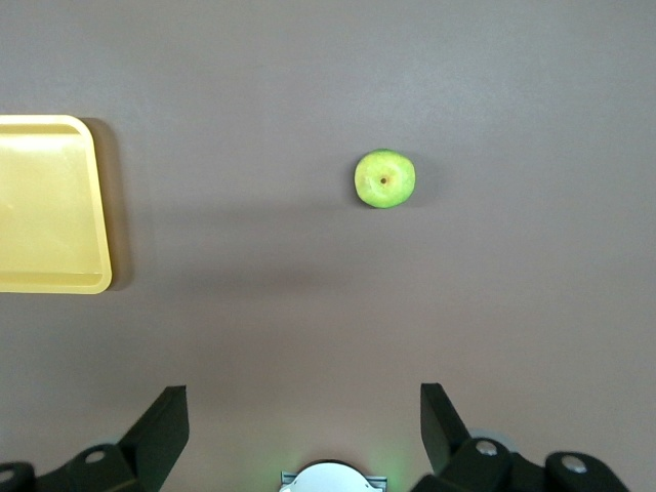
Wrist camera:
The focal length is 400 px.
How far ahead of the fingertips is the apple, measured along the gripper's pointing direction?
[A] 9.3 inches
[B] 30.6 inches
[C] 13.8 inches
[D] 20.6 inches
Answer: [C]
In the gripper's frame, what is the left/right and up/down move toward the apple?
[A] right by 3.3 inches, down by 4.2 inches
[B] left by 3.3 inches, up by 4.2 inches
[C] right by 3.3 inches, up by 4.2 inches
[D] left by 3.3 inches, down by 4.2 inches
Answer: [C]
